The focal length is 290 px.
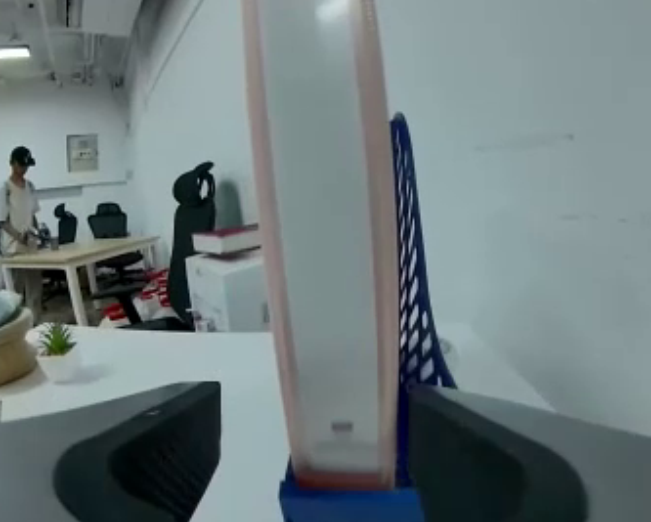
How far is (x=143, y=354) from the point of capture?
1.504 feet

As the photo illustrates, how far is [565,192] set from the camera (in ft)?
1.19

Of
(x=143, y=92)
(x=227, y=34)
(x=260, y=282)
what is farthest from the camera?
(x=143, y=92)

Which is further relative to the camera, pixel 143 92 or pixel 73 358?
pixel 143 92

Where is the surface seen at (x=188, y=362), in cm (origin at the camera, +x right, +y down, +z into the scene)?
(-22.0, 16.8, 44.4)

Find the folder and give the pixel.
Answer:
[319, 174]

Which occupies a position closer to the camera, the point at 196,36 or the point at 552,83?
the point at 552,83

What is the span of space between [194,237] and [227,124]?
650 mm

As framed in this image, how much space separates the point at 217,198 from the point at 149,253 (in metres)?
2.05

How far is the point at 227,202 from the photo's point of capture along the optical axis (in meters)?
1.31

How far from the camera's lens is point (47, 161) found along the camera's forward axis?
11.531 feet

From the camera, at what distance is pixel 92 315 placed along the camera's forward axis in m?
2.78

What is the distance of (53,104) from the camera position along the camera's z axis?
3.34 m

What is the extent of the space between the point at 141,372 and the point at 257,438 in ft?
0.79

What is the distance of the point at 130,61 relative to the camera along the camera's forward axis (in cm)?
311.9

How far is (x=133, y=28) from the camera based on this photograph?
8.597 ft

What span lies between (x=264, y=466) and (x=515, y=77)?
0.62m

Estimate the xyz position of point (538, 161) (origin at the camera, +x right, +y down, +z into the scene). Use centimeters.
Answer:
(32.6, -14.6, 38.4)
